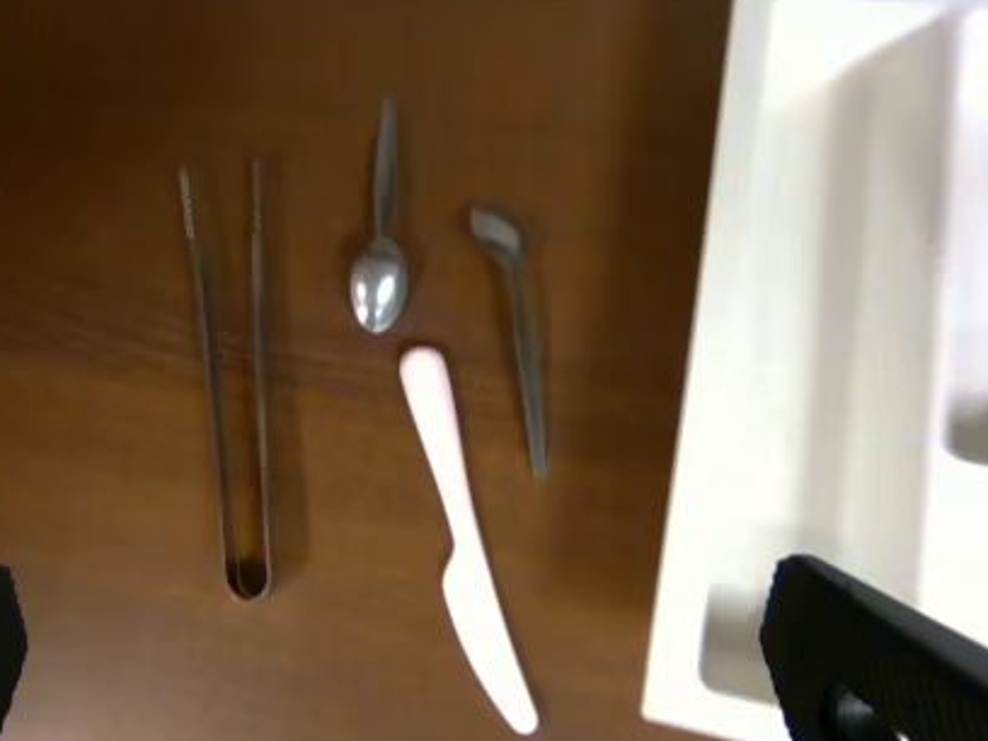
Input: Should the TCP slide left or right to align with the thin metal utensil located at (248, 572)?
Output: left
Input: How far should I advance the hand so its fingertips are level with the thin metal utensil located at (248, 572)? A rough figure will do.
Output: 207 mm
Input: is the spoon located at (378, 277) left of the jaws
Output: yes
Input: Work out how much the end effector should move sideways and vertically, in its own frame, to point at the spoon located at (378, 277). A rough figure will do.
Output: 10 mm left, 74 mm down
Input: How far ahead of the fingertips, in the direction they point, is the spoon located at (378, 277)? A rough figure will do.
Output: 278 mm
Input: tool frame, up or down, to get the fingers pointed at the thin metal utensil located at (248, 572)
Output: down
